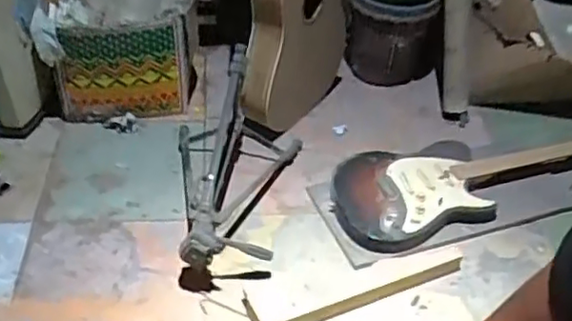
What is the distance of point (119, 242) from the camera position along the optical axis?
139.9 cm

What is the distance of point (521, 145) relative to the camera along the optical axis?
5.465ft

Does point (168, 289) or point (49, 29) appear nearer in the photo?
point (168, 289)

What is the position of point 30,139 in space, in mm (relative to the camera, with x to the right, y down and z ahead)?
(-661, -55, 1593)

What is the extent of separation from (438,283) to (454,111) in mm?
637

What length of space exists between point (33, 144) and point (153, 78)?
0.352m

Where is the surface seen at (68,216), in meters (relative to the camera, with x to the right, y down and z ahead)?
(-0.514, 0.132, 1.447)

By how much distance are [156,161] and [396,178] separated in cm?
59.1

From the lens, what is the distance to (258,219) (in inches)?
58.02

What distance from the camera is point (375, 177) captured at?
1.505m

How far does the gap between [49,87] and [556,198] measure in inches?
51.08

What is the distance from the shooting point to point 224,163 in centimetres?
164.1

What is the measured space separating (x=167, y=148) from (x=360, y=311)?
65.9 cm

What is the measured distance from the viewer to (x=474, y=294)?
1354 millimetres

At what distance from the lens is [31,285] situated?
1263 mm

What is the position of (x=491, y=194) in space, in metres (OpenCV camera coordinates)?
(0.486, 0.083, 1.543)

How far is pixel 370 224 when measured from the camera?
4.636ft

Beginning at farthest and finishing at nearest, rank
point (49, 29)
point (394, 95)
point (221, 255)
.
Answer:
point (394, 95)
point (49, 29)
point (221, 255)

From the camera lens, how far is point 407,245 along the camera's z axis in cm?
139.6

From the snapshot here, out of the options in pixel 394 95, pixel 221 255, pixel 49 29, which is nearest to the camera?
pixel 221 255

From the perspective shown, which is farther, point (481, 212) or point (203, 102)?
point (203, 102)

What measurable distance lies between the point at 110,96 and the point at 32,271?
54.5 cm

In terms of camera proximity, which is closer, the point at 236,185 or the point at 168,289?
the point at 168,289
